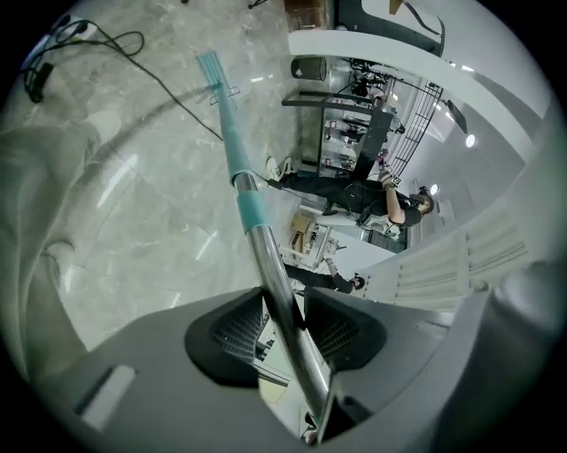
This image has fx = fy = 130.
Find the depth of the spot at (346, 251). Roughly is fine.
203 inches

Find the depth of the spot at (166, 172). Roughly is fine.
16 inches

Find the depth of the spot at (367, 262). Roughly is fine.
191 inches

